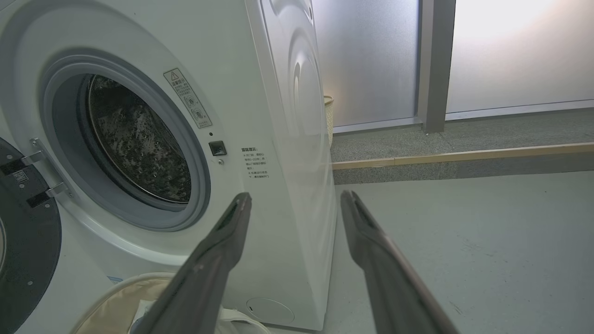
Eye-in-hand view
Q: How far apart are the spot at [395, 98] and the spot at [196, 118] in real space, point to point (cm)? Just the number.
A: 112.6
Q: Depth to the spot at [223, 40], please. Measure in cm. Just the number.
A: 24.9
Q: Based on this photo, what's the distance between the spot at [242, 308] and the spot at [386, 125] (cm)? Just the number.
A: 105.9
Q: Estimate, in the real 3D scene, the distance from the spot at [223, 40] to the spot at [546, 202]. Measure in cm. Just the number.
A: 109.5
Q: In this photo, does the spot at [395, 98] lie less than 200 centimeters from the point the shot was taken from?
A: yes
